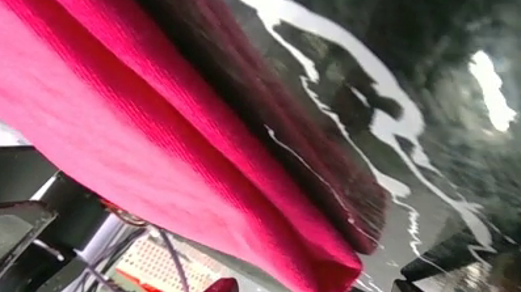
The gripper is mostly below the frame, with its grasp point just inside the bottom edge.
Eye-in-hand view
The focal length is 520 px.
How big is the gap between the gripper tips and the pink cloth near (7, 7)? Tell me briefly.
99 mm from the fingertips.
